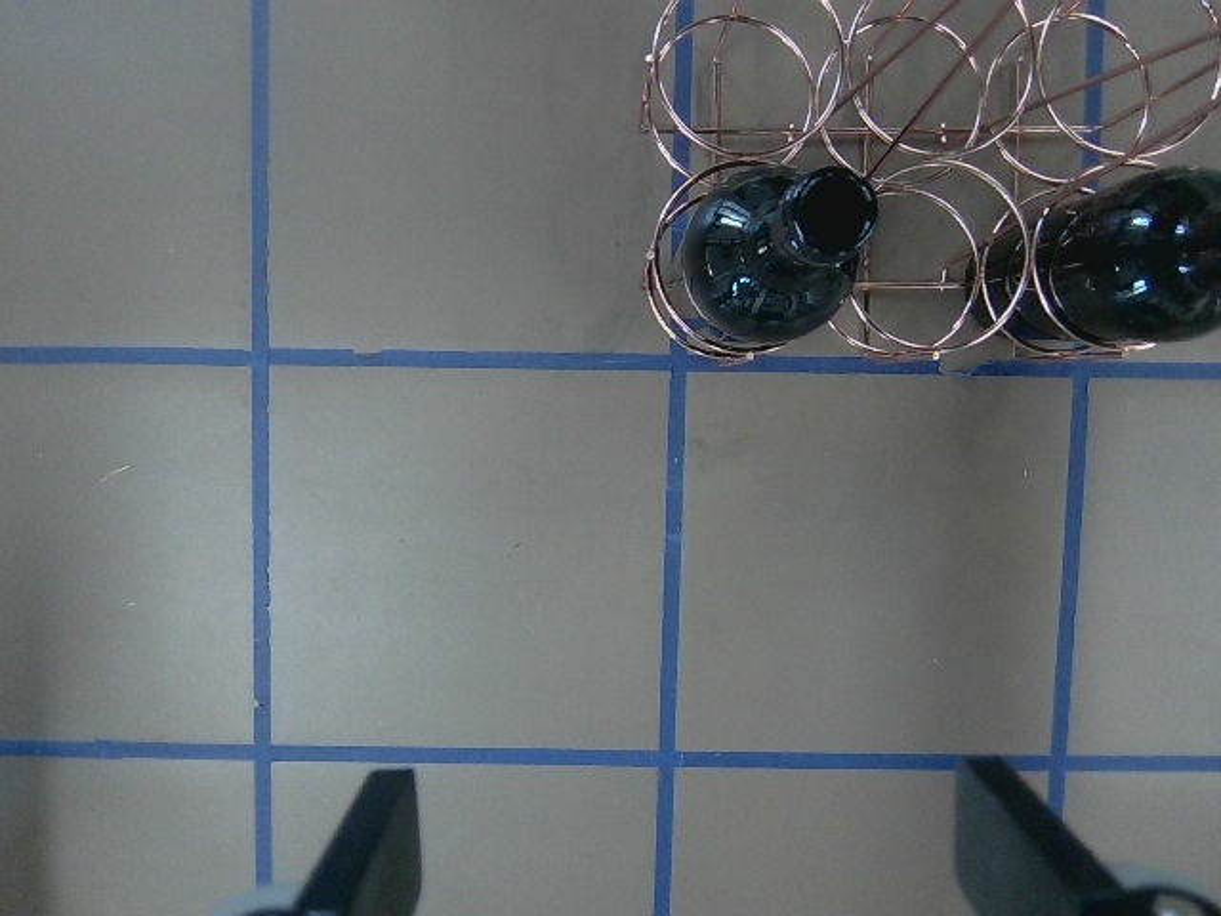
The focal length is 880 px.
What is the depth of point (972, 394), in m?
0.520
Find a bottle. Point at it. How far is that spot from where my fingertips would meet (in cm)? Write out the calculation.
Where the fingertips would meet: at (681, 783), depth: about 16.0 cm
Bottle: at (773, 239), depth: about 29.1 cm
Forward = object depth - fingertip depth = 29.1 - 16.0 = 13.1 cm
Right of the fingertips: about 3.9 cm
Down from the fingertips: about -13.0 cm
Total distance = sqrt(forward^2 + right^2 + down^2) = sqrt(13.1^2 + 3.9^2 + (-13.0)^2) = 18.9 cm
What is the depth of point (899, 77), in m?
0.505
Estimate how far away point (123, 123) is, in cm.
50.6
